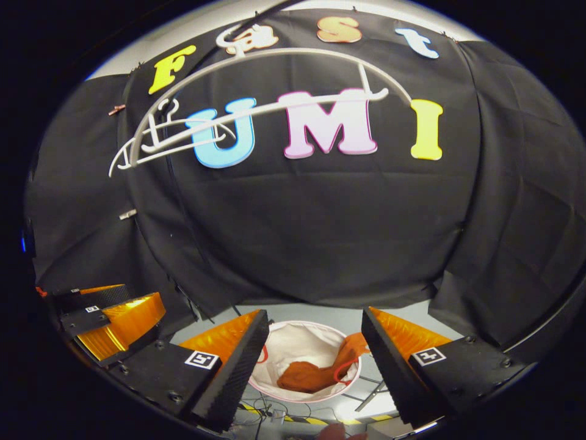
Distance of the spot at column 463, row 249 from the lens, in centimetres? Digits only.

72.7

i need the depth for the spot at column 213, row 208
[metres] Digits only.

0.792

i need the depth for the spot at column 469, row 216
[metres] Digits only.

0.667

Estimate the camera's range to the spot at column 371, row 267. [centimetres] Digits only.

85.3

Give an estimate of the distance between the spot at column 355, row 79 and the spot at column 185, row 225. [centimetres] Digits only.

103.0

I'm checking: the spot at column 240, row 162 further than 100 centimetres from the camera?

No.

